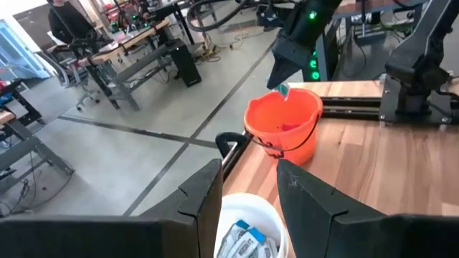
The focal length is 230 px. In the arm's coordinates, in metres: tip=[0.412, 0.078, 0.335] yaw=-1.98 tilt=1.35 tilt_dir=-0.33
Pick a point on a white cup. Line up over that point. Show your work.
White cup: pixel (250, 208)
Spot straight below the gripper: below the picture
Gap right in the picture ≈ -0.060 m
Gap up in the picture ≈ 0.176 m
Picture right, in the arm's axes = (cos(yaw), sin(yaw)) = (cos(-1.98), sin(-1.98)) = (-0.398, -0.917)
Picture up, in the arm's axes = (-sin(yaw), cos(yaw)) = (0.917, -0.398)
Move = gap right × picture right + gap up × picture up = -0.060 × (-0.398, -0.917) + 0.176 × (0.917, -0.398) = (0.185, -0.015) m
New position = tip + move = (0.412, 0.078) + (0.185, -0.015) = (0.597, 0.063) m
Distance to move = √(0.185² + (-0.015)²) = 0.186 m
Lined up before the move (within 0.02 m)? 0.186 ≥ 0.02, so no
